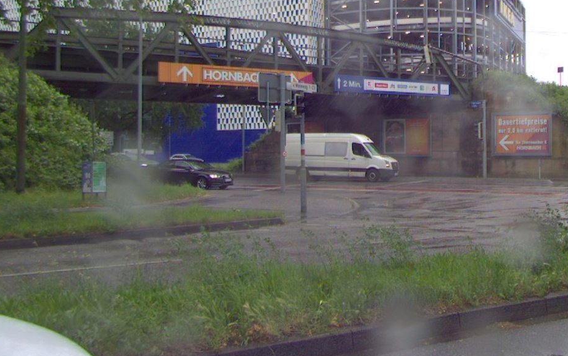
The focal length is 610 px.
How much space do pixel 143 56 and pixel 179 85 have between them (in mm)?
5269

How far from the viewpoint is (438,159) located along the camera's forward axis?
42.0 m

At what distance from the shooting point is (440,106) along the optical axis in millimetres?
43262

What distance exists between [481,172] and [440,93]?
31.1 ft

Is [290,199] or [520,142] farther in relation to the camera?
[520,142]

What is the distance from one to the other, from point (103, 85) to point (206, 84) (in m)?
5.99

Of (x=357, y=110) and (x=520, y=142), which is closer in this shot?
(x=520, y=142)

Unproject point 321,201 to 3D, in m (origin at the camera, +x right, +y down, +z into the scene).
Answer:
(1.13, 0.66, 17.90)

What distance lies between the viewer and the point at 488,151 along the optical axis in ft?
132

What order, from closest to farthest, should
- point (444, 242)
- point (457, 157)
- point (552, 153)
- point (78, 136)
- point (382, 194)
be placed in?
1. point (444, 242)
2. point (78, 136)
3. point (382, 194)
4. point (552, 153)
5. point (457, 157)

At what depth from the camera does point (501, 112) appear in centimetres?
3942

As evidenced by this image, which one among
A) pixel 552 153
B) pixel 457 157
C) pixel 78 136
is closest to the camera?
pixel 78 136

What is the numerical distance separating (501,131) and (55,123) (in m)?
27.5

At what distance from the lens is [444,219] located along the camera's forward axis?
514 inches

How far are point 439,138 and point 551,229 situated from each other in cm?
3587

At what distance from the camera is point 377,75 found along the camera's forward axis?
125 feet

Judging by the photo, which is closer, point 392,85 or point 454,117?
point 392,85

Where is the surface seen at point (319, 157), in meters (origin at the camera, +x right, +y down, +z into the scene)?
(2.08, -1.10, 34.00)

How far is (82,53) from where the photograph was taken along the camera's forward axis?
106 ft

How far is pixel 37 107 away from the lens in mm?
25125

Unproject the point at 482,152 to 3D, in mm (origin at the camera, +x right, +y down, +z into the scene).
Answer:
(11094, -1361, 32872)

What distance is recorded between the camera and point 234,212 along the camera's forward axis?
1377 centimetres

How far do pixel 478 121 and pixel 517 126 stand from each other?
2712mm
